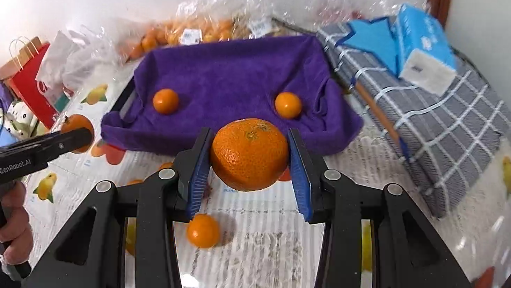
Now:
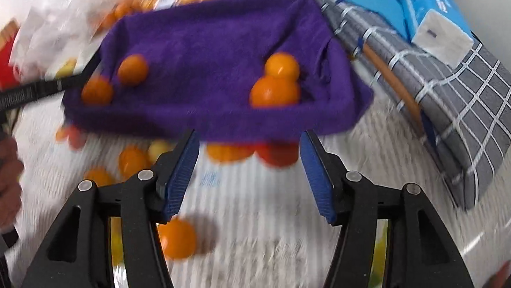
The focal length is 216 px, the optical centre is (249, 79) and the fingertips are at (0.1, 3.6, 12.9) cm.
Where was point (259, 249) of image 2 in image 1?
[266, 240]
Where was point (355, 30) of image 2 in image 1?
[349, 70]
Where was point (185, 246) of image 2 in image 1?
[210, 237]
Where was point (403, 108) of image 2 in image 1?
[386, 134]
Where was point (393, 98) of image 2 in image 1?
[378, 126]
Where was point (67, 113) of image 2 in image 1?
[105, 133]
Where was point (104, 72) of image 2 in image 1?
[138, 99]
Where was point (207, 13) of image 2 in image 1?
[228, 51]
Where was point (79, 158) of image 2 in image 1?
[117, 172]
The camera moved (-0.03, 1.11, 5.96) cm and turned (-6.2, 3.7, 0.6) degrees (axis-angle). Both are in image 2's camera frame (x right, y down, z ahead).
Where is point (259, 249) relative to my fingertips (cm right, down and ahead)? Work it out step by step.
In image 1: (266, 240)
Lens distortion: significant, but it mostly cancels in the depth
With the camera's turn undone = (266, 240) rotated by (6.2, -3.7, -0.6) degrees = (253, 206)
Disparity in y = 206 - 249 = -43 px
Pixels from centre = 206 - 79 = 127 px
Depth = (focal length · move down - pixels from centre · move ahead) / disparity = (216 · 1.11 - 127 · 5.96) / (-43) = (239.76 - 756.92) / (-43) = -517.16 / (-43) = 12.0 cm
Right of the camera ≈ 0.7 cm
Down from the camera ≈ 12.4 cm
Offset = (right, down, depth) - fingertips = (0.7, 12.4, 12.0) - (0.1, 3.6, 12.9) = (0.6, 8.8, -0.9) cm
If I closed now, would that point be between the fingertips? no
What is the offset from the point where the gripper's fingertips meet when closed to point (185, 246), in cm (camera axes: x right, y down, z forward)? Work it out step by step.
In image 1: (210, 237)
Lens distortion: too large to triangulate
Depth by eye ≈ 11.1 cm
Right of the camera ≈ -4.4 cm
Down from the camera ≈ 11.6 cm
Offset = (right, down, depth) - fingertips = (-4.4, 11.6, 11.1) - (0.1, 3.6, 12.9) = (-4.5, 8.0, -1.8) cm
If I closed now, would that point be between the fingertips? no
